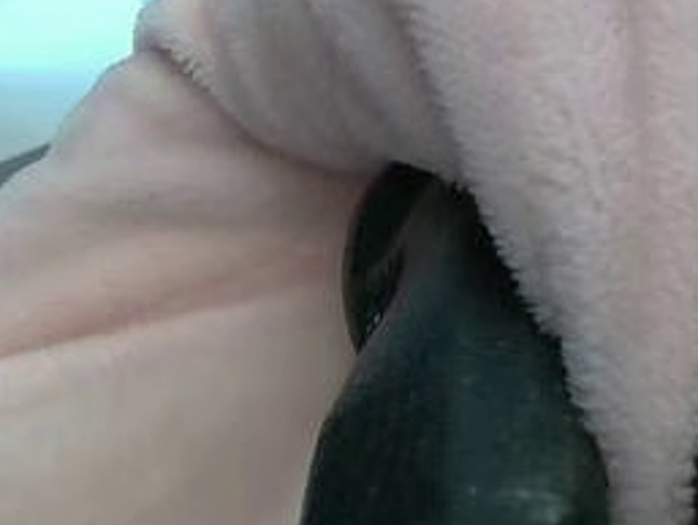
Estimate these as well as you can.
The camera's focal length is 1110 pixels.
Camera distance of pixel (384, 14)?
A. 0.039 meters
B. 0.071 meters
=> B
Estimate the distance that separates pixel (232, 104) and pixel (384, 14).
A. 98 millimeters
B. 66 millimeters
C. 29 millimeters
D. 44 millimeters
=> D
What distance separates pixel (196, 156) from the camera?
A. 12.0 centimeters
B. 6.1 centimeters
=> A
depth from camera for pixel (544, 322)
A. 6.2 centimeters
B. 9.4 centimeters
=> A
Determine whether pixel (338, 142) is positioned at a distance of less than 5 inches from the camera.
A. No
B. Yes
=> B
